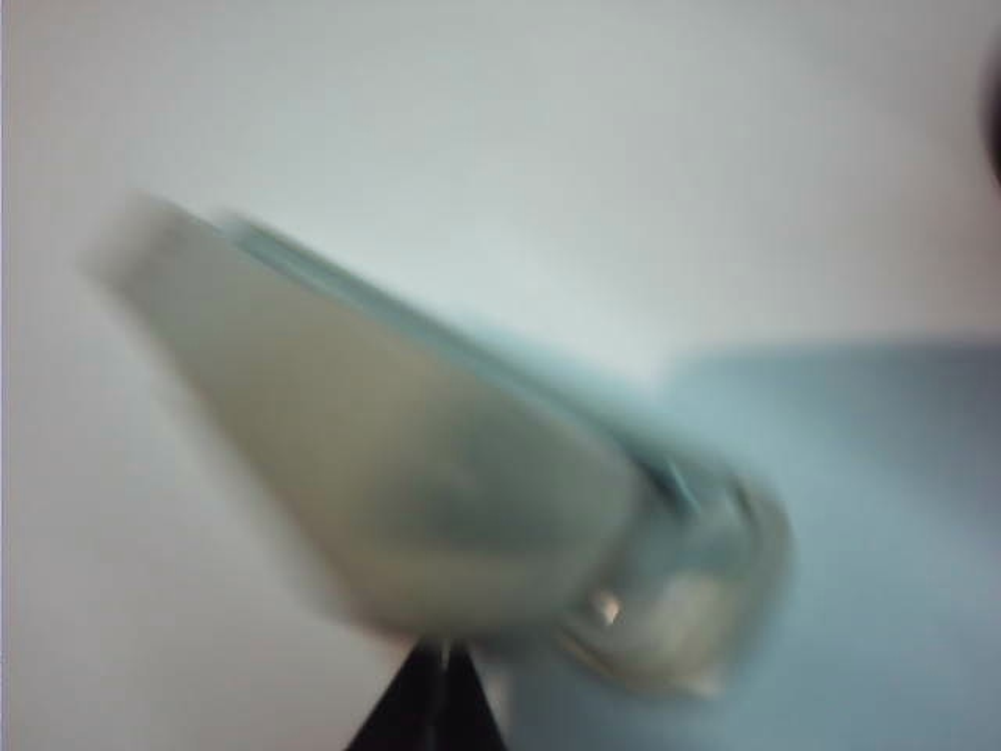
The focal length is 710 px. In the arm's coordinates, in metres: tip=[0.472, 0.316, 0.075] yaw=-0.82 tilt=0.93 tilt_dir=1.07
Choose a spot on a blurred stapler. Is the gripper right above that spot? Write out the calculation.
Blurred stapler: at (421, 484)
Spot straight below the gripper: (531, 642)
Gap right in the image: about -0.024 m
Gap up in the image: about 0.028 m
Image right, in the arm's axes = (cos(yaw), sin(yaw)) = (cos(-0.82), sin(-0.82)) = (0.682, -0.731)
Image up, in the arm's axes = (-sin(yaw), cos(yaw)) = (0.731, 0.682)
Move = gap right * image right + gap up * image up = -0.024 * (0.682, -0.731) + 0.028 * (0.731, 0.682) = (0.004, 0.037) m
New position = tip + move = (0.472, 0.316) + (0.004, 0.037) = (0.476, 0.353) m
Distance to move = sqrt(0.004^2 + 0.037^2) = 0.037 m
Lined up (within 0.02 m)? 0.037 >= 0.02, so no
